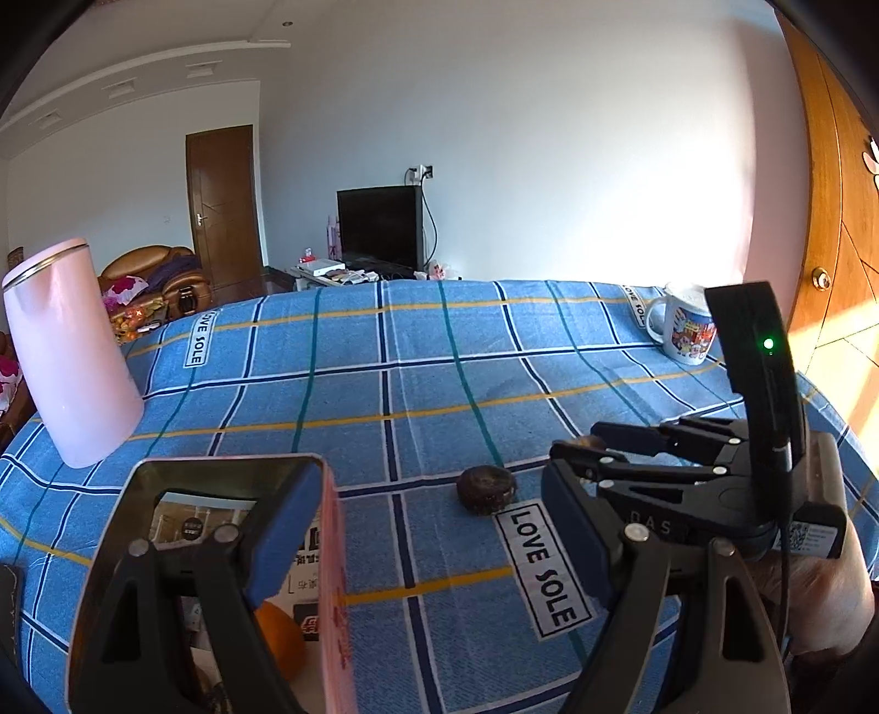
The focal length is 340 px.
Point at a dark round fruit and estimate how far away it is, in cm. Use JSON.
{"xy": [488, 489], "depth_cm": 19.5}
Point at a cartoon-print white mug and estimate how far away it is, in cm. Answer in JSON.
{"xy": [687, 327], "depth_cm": 34.8}
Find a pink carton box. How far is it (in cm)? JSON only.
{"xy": [330, 577], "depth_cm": 12.8}
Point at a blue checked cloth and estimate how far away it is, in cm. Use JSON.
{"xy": [440, 385], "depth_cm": 33.0}
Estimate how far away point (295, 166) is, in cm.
253.1
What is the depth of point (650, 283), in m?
0.971
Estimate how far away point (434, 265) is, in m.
1.654
